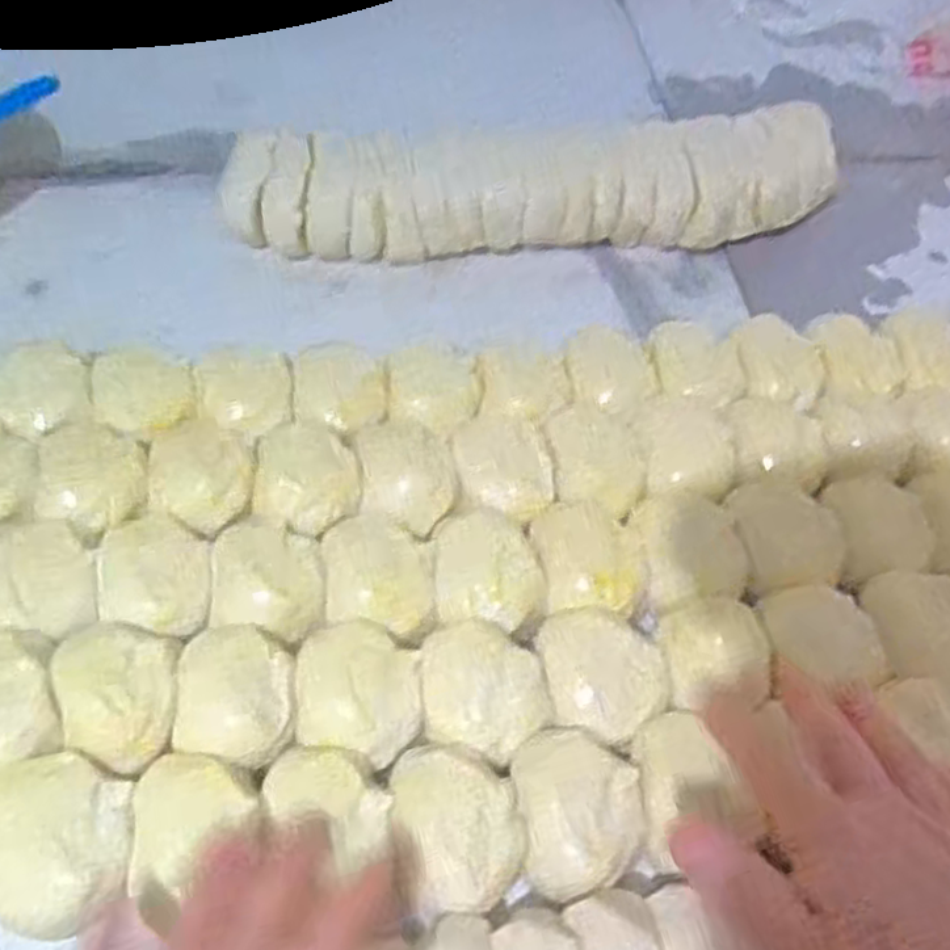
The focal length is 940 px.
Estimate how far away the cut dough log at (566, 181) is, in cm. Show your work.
Edge pixels: (222, 205), (837, 170)
Actual size ≈ 38.3 cm
Size in the image = √((837 - 222)² + (205 - 170)²) = 616 px
Depth = focal length · actual size / size in the image = 940 · 38.3 / 616 = 58.4 cm
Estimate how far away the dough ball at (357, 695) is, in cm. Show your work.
Edge pixels: (375, 624), (375, 770)
Actual size ≈ 5.9 cm
Size in the image = 770 - 624 = 146 px
Depth = focal length · actual size / size in the image = 940 · 5.9 / 146 = 38.0 cm
